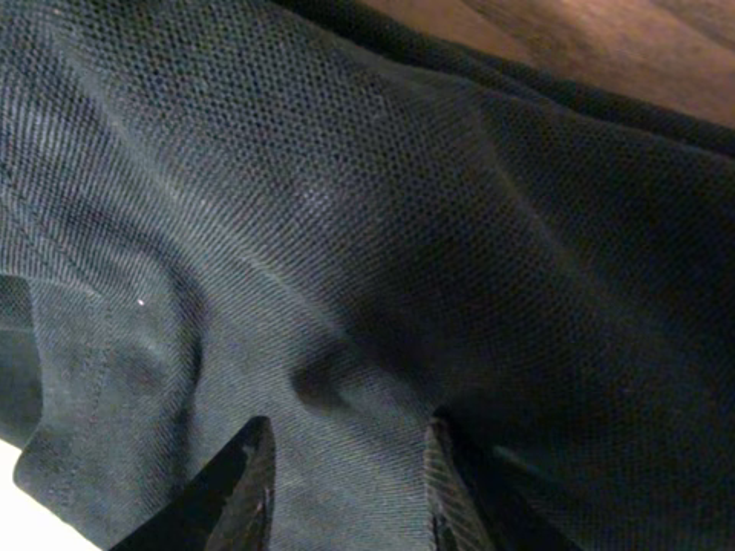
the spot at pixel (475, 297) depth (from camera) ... 0.091 meters
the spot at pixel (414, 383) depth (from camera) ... 0.108 meters
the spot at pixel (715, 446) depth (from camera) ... 0.097 meters
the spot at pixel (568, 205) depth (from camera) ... 0.090 meters
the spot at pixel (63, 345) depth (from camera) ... 0.137 meters
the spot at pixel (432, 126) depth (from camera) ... 0.082 meters
